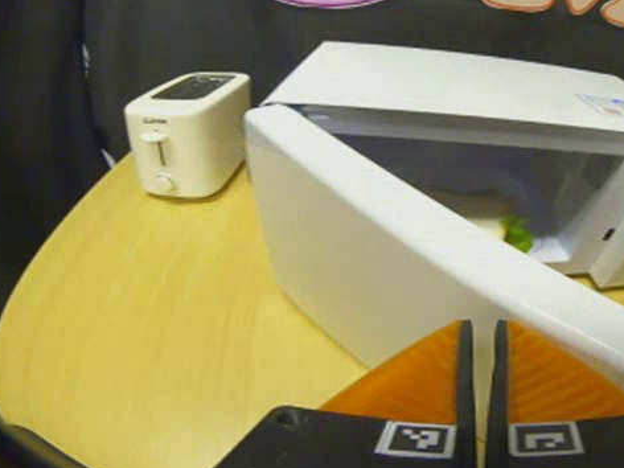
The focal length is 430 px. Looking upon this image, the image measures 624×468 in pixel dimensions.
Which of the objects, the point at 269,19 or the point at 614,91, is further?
the point at 269,19

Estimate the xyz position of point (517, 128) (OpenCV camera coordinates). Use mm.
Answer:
(132, -78, 242)

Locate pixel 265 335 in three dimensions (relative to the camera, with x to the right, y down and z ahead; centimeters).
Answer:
(-5.1, 10.8, 39.7)

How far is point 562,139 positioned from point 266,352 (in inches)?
12.68

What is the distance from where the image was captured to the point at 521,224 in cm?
35.2

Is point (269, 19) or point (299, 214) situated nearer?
point (299, 214)

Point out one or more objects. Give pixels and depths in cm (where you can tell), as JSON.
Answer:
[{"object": "tabletop", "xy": [132, 353]}, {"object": "sandwich", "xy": [516, 230], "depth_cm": 34.4}, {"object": "toaster", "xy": [187, 132], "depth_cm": 50.7}, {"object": "microwave", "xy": [516, 102], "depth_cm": 26.6}, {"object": "door", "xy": [435, 273], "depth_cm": 16.5}]

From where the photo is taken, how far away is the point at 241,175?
64.0 centimetres

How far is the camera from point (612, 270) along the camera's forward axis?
34.8cm

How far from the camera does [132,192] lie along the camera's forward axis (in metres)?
0.599

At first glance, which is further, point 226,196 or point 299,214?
point 226,196

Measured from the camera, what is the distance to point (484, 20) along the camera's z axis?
49.3 cm

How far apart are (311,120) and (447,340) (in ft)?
0.616

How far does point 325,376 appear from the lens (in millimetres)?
357

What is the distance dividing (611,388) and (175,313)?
0.399m

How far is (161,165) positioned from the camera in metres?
0.532

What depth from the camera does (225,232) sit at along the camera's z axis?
0.528m

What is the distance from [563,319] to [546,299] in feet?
0.037
